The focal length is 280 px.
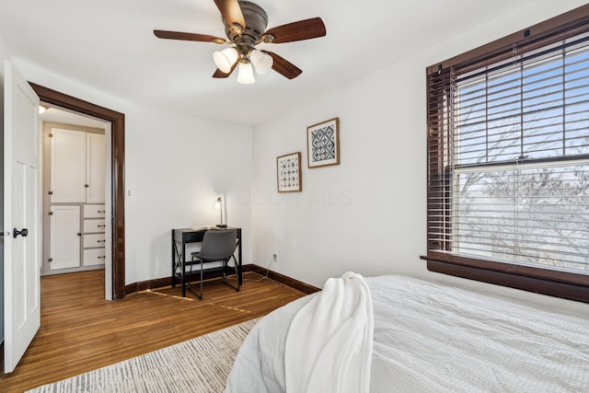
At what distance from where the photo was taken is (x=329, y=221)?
3.01m

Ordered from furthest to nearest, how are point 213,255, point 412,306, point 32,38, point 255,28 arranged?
point 213,255, point 32,38, point 255,28, point 412,306

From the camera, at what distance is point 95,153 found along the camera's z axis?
4543 mm

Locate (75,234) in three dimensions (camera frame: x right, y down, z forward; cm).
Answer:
(-344, 59, 438)

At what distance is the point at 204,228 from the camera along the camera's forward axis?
3611 mm

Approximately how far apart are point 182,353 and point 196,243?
1.94m

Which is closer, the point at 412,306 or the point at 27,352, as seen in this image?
the point at 412,306

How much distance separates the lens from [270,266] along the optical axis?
395 centimetres

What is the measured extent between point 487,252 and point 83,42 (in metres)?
3.20

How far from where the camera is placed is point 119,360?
195 centimetres

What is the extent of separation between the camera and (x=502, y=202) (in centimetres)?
179

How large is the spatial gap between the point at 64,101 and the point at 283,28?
94.3 inches

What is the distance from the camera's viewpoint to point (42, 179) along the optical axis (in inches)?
163

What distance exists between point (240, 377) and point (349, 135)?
2.21m

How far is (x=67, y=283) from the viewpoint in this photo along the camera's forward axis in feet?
12.5

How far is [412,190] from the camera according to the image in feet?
7.26

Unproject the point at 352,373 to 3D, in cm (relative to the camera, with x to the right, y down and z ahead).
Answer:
(19, 57, 90)

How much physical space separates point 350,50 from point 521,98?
1181 mm

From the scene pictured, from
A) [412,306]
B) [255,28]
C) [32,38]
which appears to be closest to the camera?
[412,306]

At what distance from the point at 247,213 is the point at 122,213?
168 centimetres

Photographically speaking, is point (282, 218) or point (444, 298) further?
point (282, 218)

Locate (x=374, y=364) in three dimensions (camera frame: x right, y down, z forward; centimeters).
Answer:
(26, 55, 91)

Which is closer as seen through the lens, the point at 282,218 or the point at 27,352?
the point at 27,352
